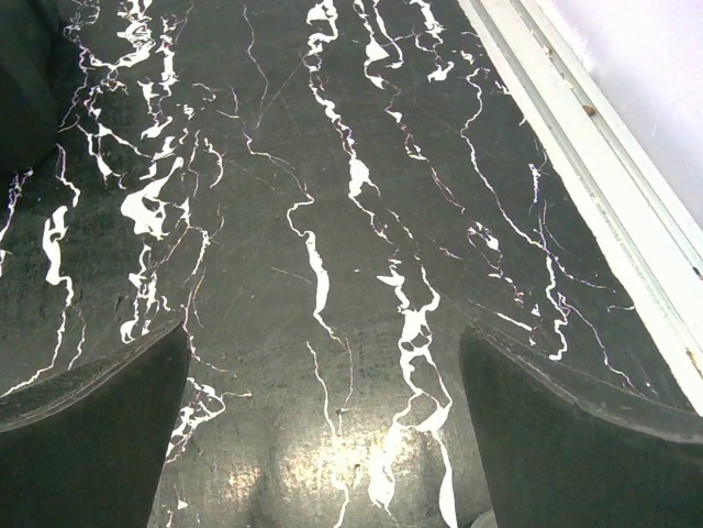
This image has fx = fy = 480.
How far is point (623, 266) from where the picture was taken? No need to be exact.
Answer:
around 25 centimeters
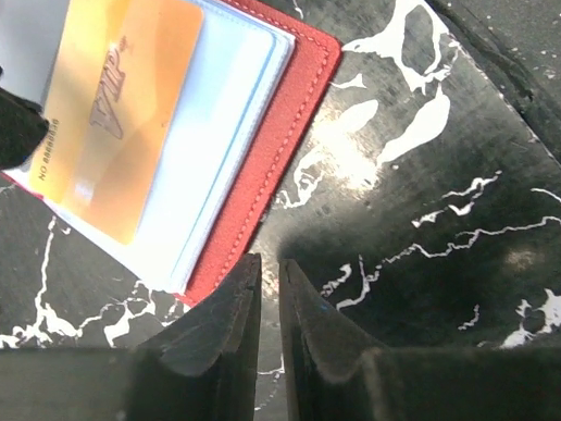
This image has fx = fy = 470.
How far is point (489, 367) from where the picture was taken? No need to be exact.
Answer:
around 3 centimeters
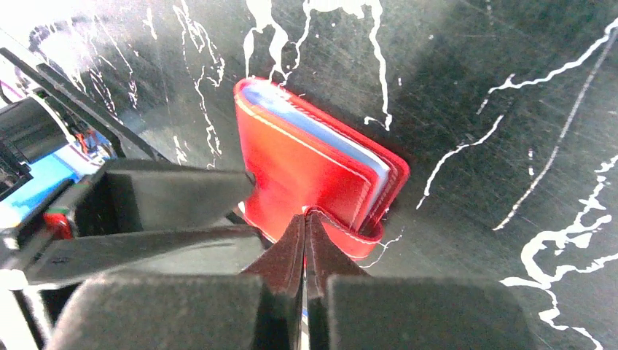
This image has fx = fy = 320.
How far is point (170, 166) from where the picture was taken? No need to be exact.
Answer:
around 18 centimeters
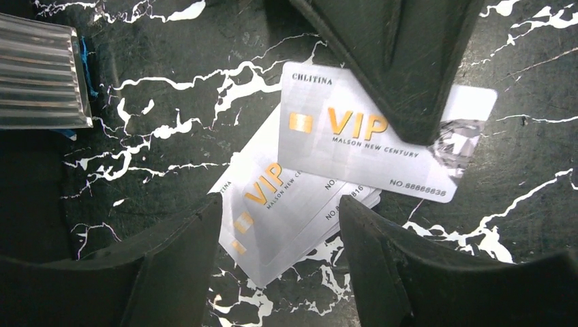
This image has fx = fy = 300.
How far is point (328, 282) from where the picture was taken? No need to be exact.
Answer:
around 17 centimeters
